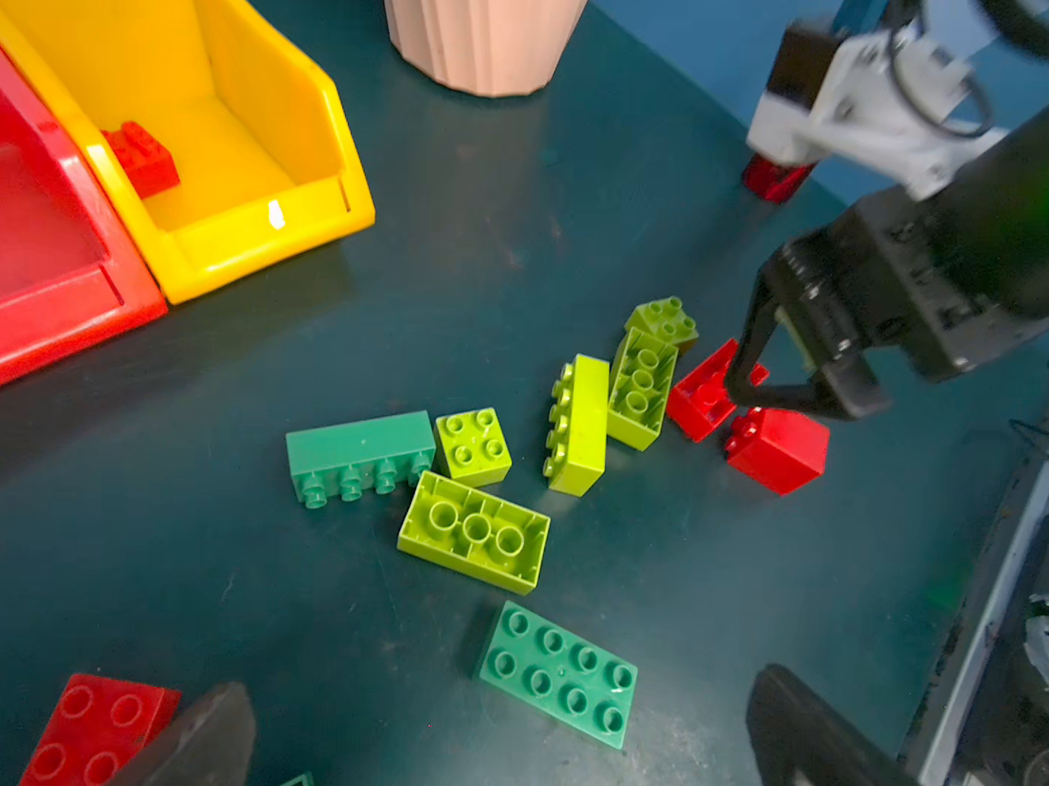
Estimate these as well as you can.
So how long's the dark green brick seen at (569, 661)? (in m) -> 0.064 m, roughly.
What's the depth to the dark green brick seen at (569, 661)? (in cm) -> Looks like 20.4 cm.
